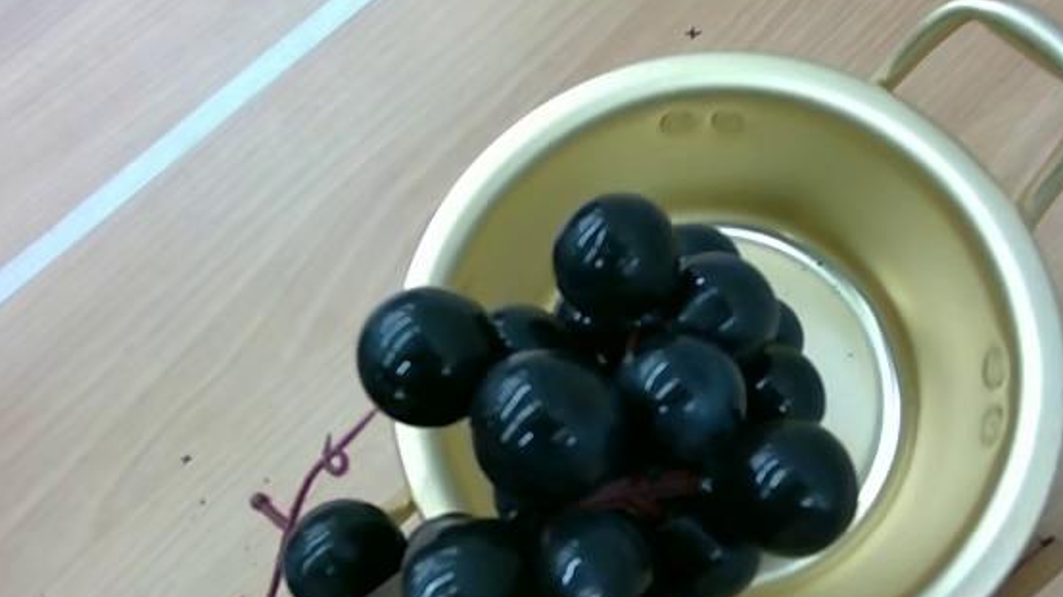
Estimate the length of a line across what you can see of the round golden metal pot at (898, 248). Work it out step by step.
True size: about 14.7 cm
Edges: (655, 61), (1038, 513)
Apparent size = sqrt((1038 - 655)^2 + (513 - 61)^2) = 592 px
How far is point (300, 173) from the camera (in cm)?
28.3
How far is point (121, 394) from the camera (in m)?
0.27
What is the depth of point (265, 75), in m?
0.29
